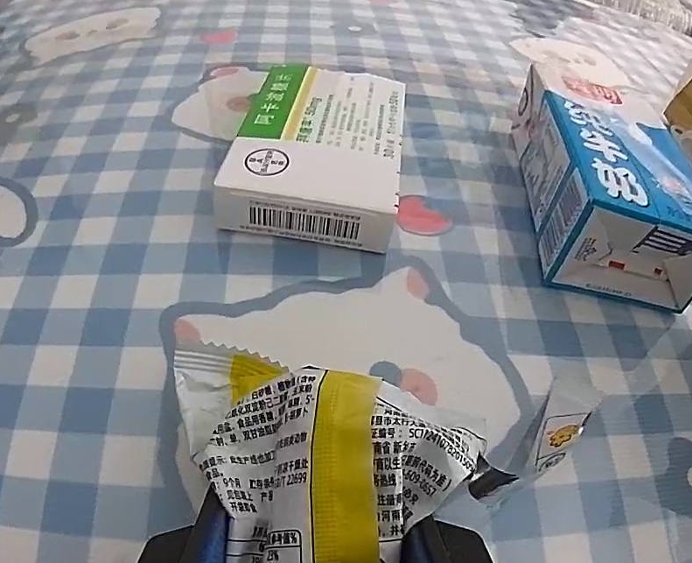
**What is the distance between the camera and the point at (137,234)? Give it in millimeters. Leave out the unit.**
184

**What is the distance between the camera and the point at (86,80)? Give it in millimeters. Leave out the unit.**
264

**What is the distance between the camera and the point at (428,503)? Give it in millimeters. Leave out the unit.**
93

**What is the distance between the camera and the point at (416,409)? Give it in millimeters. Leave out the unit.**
107

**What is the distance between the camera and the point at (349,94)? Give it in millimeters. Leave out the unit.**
215

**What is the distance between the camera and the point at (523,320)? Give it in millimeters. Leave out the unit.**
176

